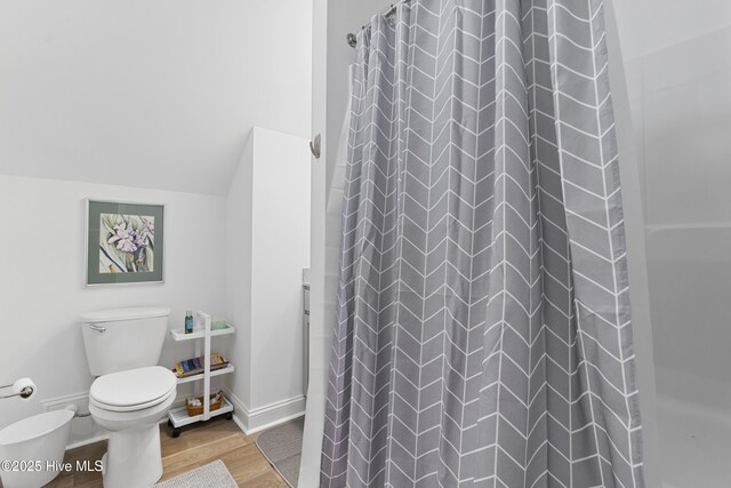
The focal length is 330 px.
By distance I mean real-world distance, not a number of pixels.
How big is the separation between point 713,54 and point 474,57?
0.39 metres

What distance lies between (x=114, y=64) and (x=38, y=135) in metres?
0.57

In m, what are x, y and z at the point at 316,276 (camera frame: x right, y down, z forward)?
(-0.17, 0.11, 1.15)

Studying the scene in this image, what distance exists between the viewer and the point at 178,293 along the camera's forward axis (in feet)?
7.41

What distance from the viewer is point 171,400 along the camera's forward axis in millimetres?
1637

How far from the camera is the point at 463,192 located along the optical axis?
0.74 metres

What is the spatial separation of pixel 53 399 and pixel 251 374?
3.57 feet

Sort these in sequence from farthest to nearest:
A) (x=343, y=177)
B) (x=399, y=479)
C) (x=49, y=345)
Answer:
(x=49, y=345) > (x=343, y=177) > (x=399, y=479)

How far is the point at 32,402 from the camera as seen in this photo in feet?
5.98

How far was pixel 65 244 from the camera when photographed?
192 centimetres

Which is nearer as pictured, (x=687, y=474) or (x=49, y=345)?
(x=687, y=474)

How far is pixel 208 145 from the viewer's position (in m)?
2.13

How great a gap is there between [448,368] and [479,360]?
0.07 meters

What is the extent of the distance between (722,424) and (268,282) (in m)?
2.02

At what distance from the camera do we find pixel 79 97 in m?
1.70

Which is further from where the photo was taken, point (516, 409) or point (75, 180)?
point (75, 180)

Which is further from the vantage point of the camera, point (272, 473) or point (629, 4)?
point (272, 473)

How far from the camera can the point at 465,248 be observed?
2.44ft

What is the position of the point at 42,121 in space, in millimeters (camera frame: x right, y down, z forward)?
(-1695, -642, 1715)

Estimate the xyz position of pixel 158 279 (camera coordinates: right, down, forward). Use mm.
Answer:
(-1390, 237, 2189)

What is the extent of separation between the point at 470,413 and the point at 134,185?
2353 mm

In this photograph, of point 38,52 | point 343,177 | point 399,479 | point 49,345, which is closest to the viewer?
point 399,479

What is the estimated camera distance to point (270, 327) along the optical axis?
213 centimetres
